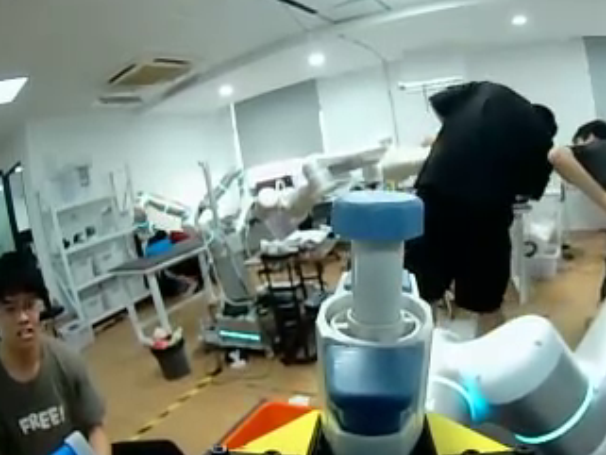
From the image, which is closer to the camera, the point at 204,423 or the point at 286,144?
the point at 204,423

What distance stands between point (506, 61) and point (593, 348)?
16.263 feet

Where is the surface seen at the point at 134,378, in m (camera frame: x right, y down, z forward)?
(-1.351, 1.123, 2.782)

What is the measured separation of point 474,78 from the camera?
4.465 meters

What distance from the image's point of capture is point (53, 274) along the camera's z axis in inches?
163.20

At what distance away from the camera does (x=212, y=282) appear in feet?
14.891

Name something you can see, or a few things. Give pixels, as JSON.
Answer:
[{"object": "pipette", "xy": [372, 306]}]

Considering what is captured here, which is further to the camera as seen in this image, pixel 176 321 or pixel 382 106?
pixel 382 106

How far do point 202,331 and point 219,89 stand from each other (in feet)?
11.306

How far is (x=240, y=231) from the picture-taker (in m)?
3.284

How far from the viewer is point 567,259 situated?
3.306 metres

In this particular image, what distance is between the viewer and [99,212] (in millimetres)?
4542

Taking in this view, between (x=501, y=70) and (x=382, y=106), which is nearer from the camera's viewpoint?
(x=501, y=70)

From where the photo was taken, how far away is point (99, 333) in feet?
13.168

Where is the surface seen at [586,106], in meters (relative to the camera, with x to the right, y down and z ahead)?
(3.331, -1.585, 3.825)

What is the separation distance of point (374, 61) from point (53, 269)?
4.784 meters

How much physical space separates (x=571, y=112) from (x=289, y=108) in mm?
3938

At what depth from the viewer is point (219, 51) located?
3.812 m
